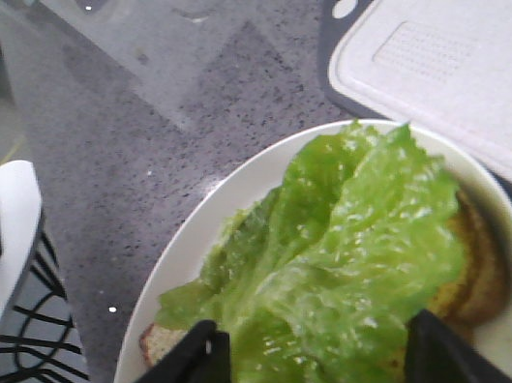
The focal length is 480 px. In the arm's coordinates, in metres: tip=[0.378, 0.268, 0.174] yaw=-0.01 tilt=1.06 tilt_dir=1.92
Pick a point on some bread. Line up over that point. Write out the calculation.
Bread: pixel (466, 302)
Spot straight below the gripper: (352, 369)
Error right in the picture ≈ 0.028 m
Error up in the picture ≈ 0.019 m
Picture right, in the arm's axes = (cos(yaw), sin(yaw)) = (cos(-0.01), sin(-0.01)) = (1.000, -0.010)
Picture up, in the arm's axes = (-sin(yaw), cos(yaw)) = (0.010, 1.000)
Move = error right · picture right + error up · picture up = 0.028 · (1.000, -0.010) + 0.019 · (0.010, 1.000) = (0.028, 0.019) m
Target = tip + move = (0.378, 0.268) + (0.028, 0.019) = (0.406, 0.287) m
Length of the move = √(0.028² + 0.019²) = 0.034 m
Lined up to begin with (within 0.02 m)? 0.034 ≥ 0.02, so no
